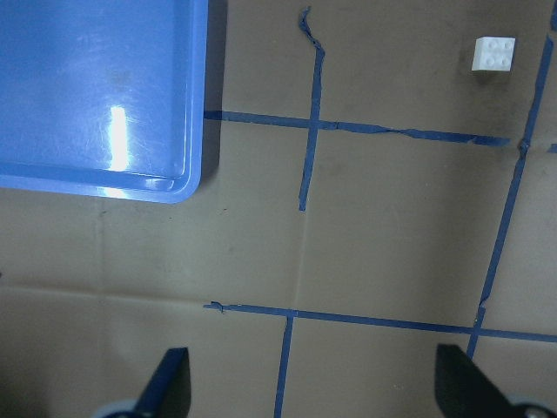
- pre-approach gripper alignment for the block: right 8.0 inches, then up 7.6 inches
- fingertips to the block along approach axis: 10.4 inches
